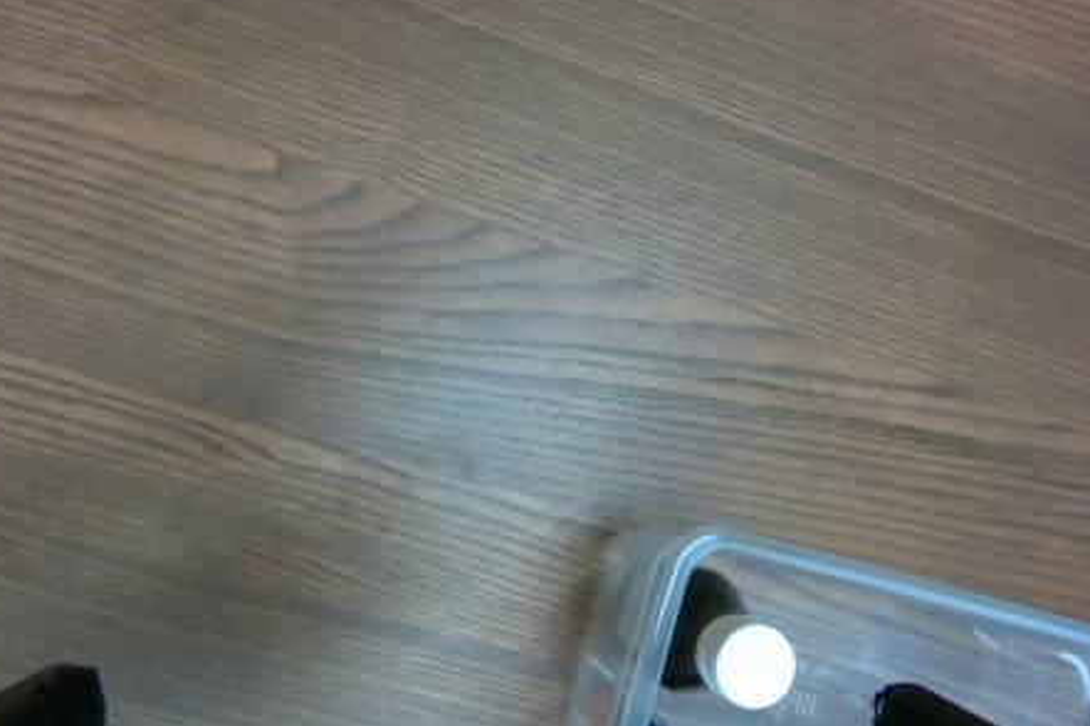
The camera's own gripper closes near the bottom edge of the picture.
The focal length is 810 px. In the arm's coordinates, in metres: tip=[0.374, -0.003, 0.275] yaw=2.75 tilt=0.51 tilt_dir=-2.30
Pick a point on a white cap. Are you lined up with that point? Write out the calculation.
White cap: at (745, 658)
Going straight down, the gripper lands at: (369, 512)
Error right in the picture ≈ 0.126 m
Error up in the picture ≈ -0.041 m
Picture right, in the arm's axes = (cos(yaw), sin(yaw)) = (cos(2.75), sin(2.75)) = (-0.924, 0.382)
Picture up, in the arm's axes = (-sin(yaw), cos(yaw)) = (-0.382, -0.924)
Move = error right × picture right + error up × picture up = 0.126 × (-0.924, 0.382) + (-0.041) × (-0.382, -0.924) = (-0.101, 0.086) m
Target = tip + move = (0.374, -0.003) + (-0.101, 0.086) = (0.273, 0.083) m
Length of the move = √((-0.101)² + 0.086²) = 0.133 m
Lined up (within 0.02 m)? 0.133 ≥ 0.02, so no
